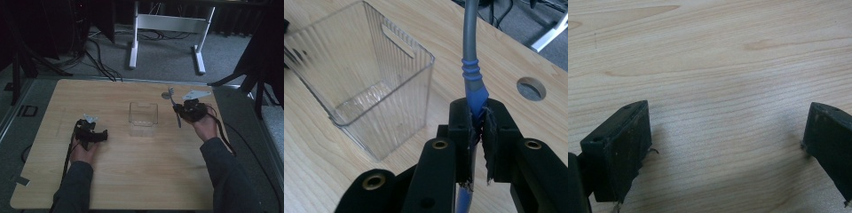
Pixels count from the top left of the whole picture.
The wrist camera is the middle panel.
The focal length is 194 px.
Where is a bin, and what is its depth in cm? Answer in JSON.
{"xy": [357, 75], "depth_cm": 24.6}
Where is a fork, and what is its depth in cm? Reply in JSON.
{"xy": [472, 83], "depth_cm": 9.6}
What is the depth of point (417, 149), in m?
0.236
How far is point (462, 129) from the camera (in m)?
0.079
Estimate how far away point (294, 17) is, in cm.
33.6
